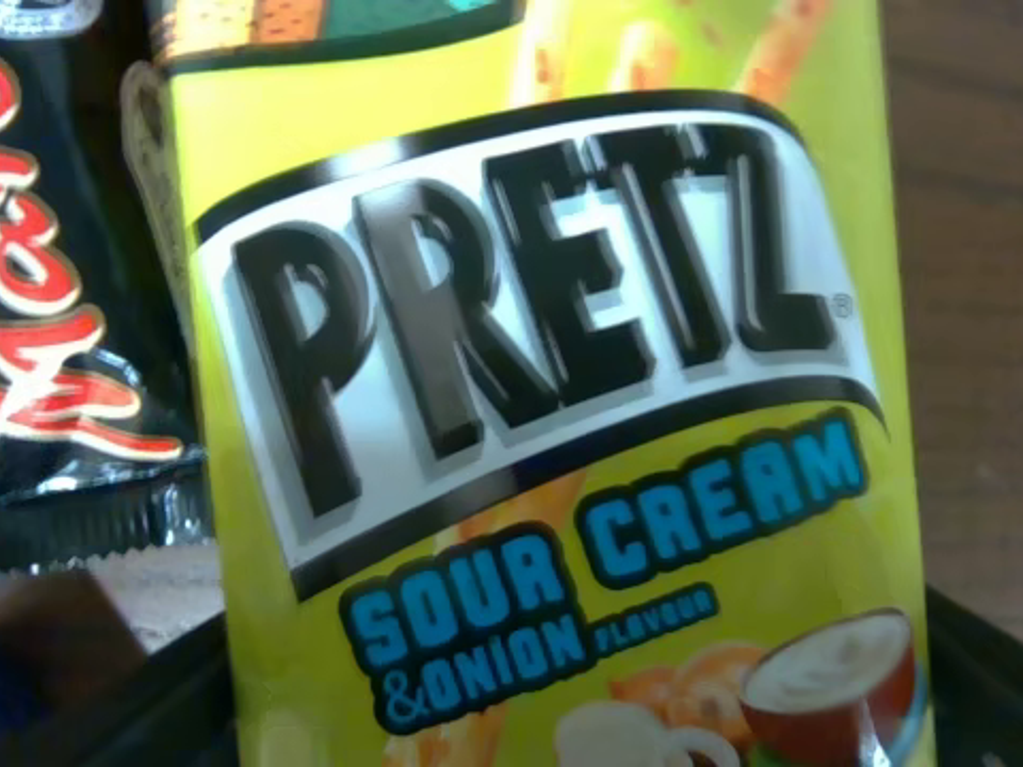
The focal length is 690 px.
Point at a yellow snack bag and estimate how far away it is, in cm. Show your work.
Location: (540, 214)
Edges: (203, 409), (902, 356)
Size in the image = sqrt((902 - 203)**2 + (409 - 356)**2) = 701 px
Physical size ~ 6.8 cm
Depth = focal length * physical size / size in the image = 690 * 6.8 / 701 = 6.7 cm
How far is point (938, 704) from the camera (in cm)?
7.8
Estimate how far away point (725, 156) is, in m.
0.064
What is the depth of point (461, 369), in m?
0.063
